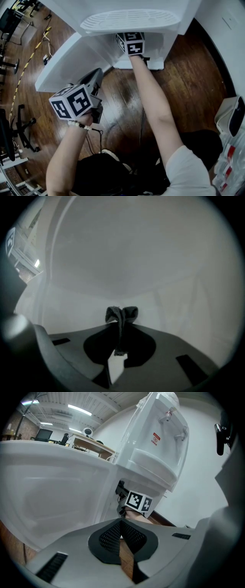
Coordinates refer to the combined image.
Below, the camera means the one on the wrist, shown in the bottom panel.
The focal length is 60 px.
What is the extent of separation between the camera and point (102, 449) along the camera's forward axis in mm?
1085

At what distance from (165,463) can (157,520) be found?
0.938 m

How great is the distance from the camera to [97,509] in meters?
0.191

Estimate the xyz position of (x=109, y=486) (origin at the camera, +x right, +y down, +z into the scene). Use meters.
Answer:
(-0.037, -0.009, 0.174)

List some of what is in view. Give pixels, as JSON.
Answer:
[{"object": "open door", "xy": [50, 487]}]

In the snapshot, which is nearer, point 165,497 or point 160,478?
point 160,478

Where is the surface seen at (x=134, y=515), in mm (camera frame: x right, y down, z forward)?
(47, 95, 201)

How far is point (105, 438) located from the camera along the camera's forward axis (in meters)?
1.663

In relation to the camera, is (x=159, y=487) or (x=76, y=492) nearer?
(x=76, y=492)

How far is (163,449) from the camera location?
0.167 m

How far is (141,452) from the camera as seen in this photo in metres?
0.125

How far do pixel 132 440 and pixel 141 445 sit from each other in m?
0.032

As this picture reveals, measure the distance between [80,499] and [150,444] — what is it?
0.278 metres

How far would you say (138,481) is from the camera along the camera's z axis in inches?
8.33

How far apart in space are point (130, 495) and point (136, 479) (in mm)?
65

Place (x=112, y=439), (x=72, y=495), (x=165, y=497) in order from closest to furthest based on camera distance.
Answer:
(x=72, y=495) < (x=165, y=497) < (x=112, y=439)

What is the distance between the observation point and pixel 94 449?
1.299m

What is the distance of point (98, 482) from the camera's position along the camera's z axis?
14.6 cm
